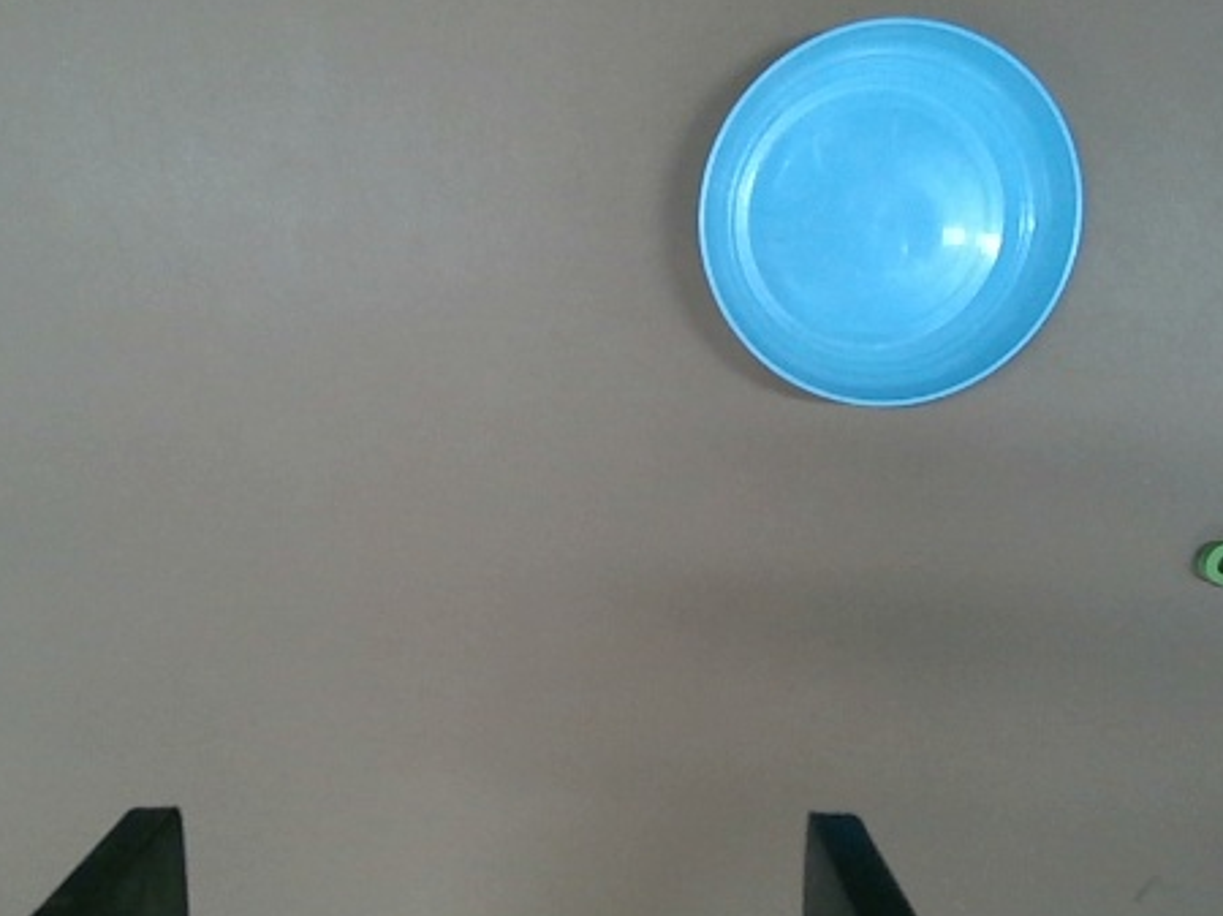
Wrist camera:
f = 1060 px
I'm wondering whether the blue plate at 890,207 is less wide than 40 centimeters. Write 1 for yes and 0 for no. 1
